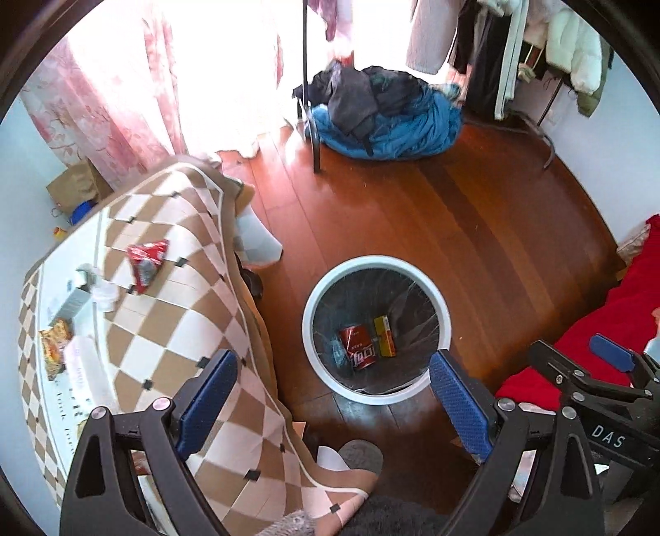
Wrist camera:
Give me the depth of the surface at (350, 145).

79.7 centimeters

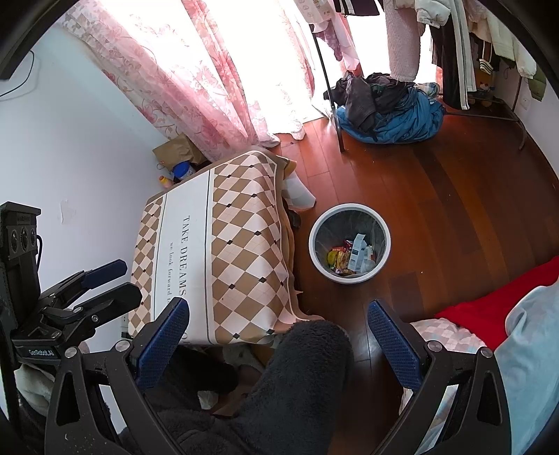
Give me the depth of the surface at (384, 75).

82.1 centimeters

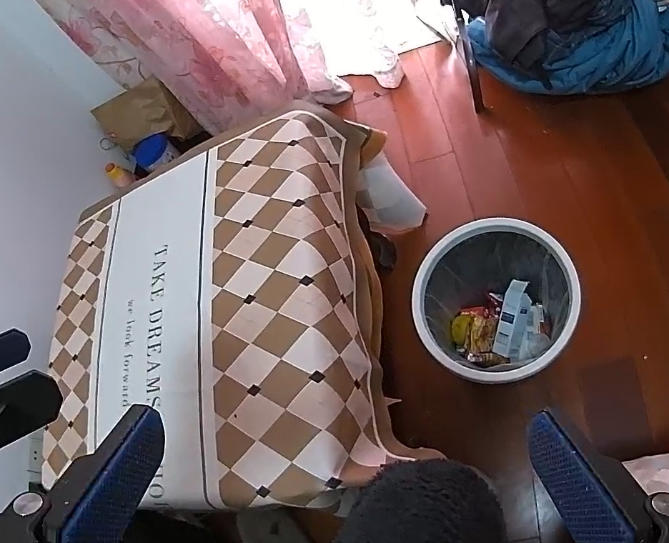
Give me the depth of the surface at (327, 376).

48.6 centimeters

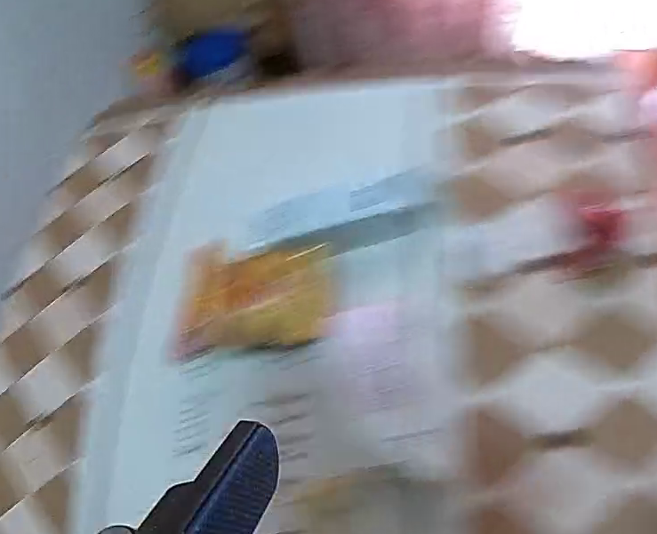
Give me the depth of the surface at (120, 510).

33.1 centimeters

